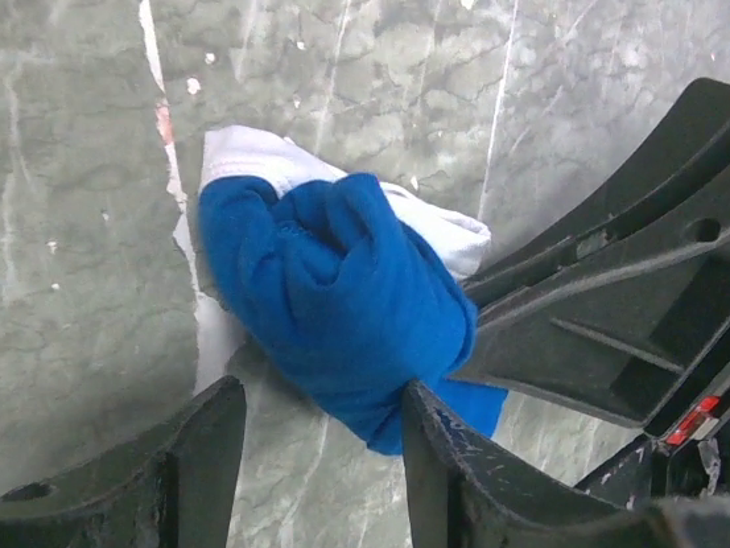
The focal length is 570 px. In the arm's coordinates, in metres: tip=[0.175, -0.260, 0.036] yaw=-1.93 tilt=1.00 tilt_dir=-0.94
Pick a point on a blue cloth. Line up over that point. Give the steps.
Blue cloth: pixel (343, 296)
Spot straight below the gripper: (320, 387)
Offset right in the picture ≈ -0.007 m (measured parallel to the ground, though from here the point appears right of the landing spot)
Offset up in the picture ≈ 0.025 m
Picture right, in the arm's axes = (cos(yaw), sin(yaw)) = (cos(-1.93), sin(-1.93)) = (-0.352, -0.936)
Picture up, in the arm's axes = (-sin(yaw), cos(yaw)) = (0.936, -0.352)
Move = offset right · picture right + offset up · picture up = -0.007 · (-0.352, -0.936) + 0.025 · (0.936, -0.352) = (0.026, -0.002) m
Target = tip + move = (0.175, -0.260) + (0.026, -0.002) = (0.201, -0.262) m
Distance to move = √(0.026² + (-0.002)²) = 0.026 m
Lined up before the move (within 0.02 m)? 0.026 ≥ 0.02, so no
